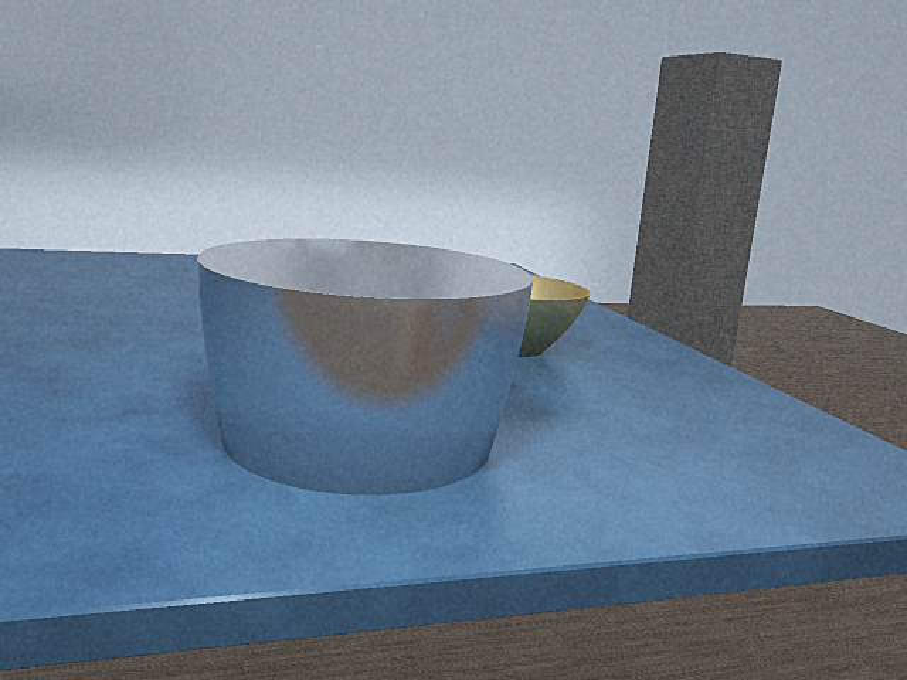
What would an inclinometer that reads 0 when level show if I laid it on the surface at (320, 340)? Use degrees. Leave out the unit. 85
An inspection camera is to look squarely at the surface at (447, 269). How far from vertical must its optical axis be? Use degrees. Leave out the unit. 87
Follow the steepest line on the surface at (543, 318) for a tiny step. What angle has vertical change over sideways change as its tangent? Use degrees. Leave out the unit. 64
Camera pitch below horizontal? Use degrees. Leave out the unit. 14
